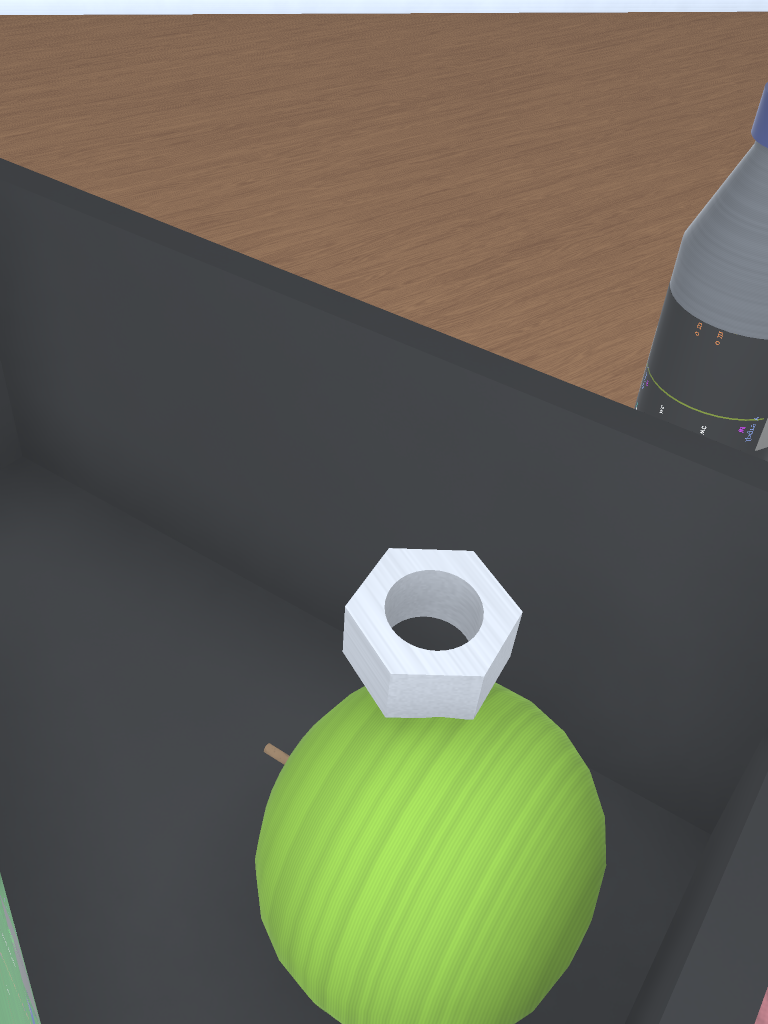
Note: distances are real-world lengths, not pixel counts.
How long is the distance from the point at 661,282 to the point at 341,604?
1.78 metres

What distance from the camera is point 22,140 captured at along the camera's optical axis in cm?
225.5

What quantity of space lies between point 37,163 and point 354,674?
2150 mm

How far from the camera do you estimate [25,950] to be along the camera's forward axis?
24.8 centimetres

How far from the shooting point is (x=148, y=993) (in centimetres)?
24.3

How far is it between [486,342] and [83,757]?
1525mm

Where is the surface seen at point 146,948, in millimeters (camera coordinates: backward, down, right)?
(-251, 109, -59)

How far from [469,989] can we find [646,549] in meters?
0.11

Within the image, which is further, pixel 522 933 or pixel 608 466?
pixel 608 466

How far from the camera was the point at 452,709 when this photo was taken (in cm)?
20.8

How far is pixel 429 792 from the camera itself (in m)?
0.20

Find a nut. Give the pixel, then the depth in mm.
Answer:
(443, 596), 221 mm

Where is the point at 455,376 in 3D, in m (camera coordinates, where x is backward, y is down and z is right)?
(-0.246, -0.033, 0.018)

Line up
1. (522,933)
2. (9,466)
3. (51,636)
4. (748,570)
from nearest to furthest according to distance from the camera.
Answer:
1. (522,933)
2. (748,570)
3. (51,636)
4. (9,466)

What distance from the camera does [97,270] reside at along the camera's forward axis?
301 mm

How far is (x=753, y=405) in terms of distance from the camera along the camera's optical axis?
326 mm

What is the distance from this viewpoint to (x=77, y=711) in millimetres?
302

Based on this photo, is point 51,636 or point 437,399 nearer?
point 437,399
